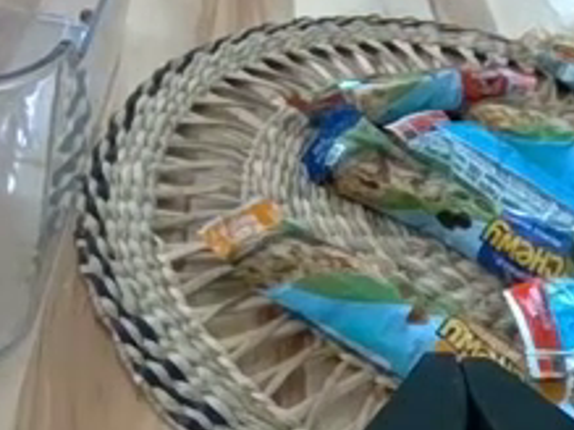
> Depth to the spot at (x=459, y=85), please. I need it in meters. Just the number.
0.387
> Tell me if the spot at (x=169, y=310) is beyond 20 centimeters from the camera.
yep
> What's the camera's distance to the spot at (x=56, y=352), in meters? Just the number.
0.278
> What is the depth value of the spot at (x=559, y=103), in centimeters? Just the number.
42.1
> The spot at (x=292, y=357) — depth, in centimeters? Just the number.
26.2
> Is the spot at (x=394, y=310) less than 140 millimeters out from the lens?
nope
